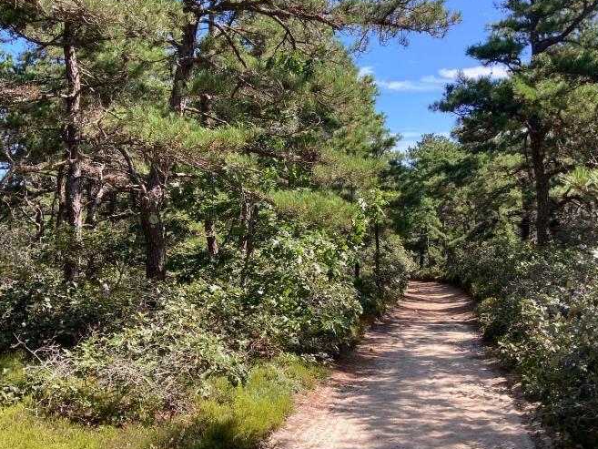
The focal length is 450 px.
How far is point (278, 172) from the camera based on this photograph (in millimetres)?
8868

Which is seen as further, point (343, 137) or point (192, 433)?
point (343, 137)

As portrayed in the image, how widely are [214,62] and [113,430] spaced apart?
6.85 metres

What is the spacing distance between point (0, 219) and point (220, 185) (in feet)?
23.5

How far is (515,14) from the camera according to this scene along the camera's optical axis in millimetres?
12970

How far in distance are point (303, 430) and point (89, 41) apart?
7649 mm

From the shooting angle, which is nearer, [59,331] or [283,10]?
[59,331]

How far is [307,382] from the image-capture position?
7.60 metres

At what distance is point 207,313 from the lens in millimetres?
7285

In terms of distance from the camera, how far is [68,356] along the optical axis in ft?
18.9

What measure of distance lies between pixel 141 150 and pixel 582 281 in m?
7.30

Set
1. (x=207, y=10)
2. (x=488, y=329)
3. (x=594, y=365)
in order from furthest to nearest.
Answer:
(x=488, y=329), (x=207, y=10), (x=594, y=365)

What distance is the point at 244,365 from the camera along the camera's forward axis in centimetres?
684

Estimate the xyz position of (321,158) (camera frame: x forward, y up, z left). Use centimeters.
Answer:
(918, 132, -49)

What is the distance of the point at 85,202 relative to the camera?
48.3ft

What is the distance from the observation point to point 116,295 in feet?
24.7

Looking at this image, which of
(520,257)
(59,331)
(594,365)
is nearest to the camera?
(594,365)

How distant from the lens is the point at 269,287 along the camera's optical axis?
7669mm

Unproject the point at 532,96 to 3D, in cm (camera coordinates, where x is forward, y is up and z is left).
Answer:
(1028, 298, -549)

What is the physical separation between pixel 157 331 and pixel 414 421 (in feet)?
12.5

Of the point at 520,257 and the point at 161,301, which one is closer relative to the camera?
the point at 161,301

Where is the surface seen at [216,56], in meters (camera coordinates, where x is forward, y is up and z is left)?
(9.56, 3.45, 1.67)

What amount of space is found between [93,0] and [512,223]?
33176 mm
